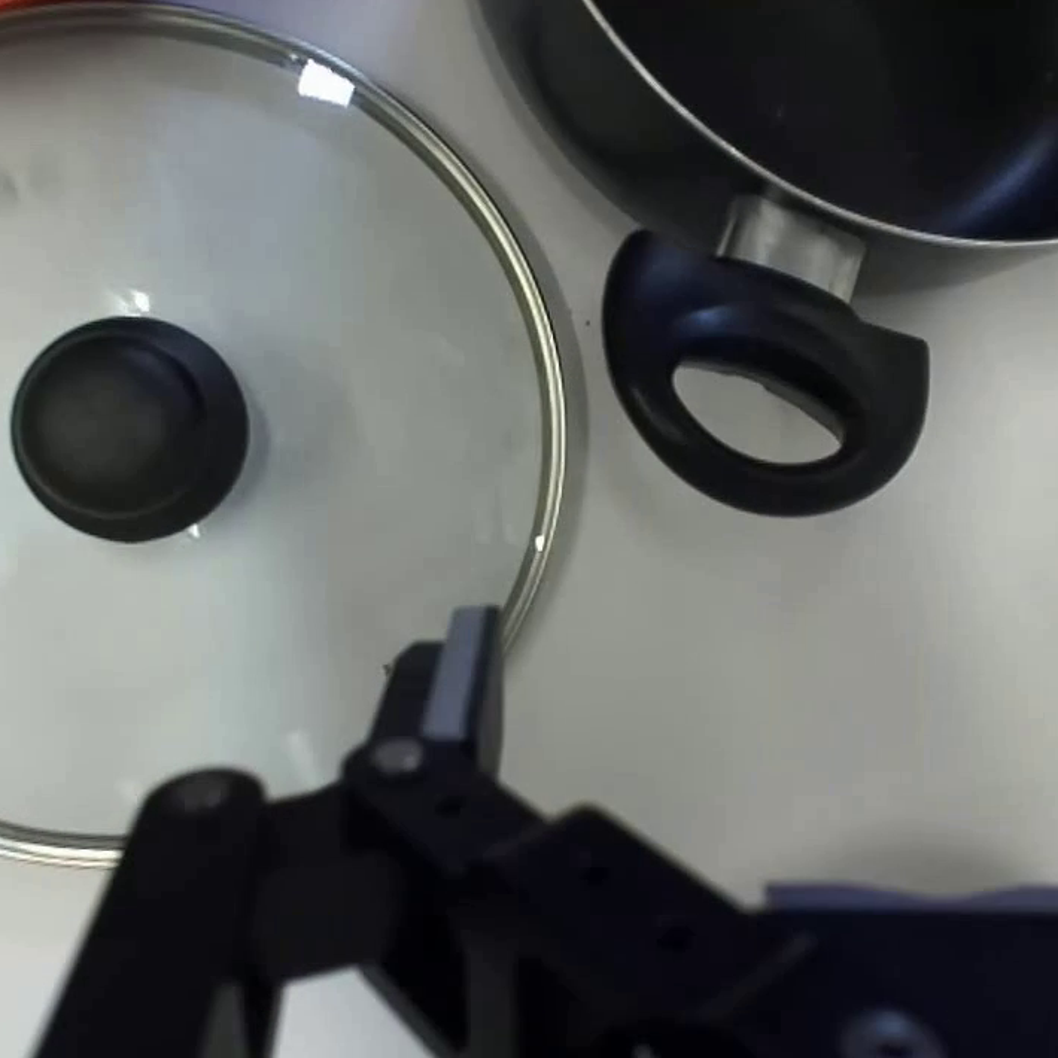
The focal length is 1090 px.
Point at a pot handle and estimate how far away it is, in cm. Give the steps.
Location: (769, 379)
Endpoints: (603, 331), (913, 449)
Size in pixels = sqrt((913 - 603)^2 + (449 - 331)^2) = 332 px
Physical size ≈ 7.6 cm
Distance = focal length * physical size / size in pixels = 1090 * 7.6 / 332 = 25.0 cm
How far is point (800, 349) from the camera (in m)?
0.254
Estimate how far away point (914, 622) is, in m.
0.376
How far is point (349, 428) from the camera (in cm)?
33.5
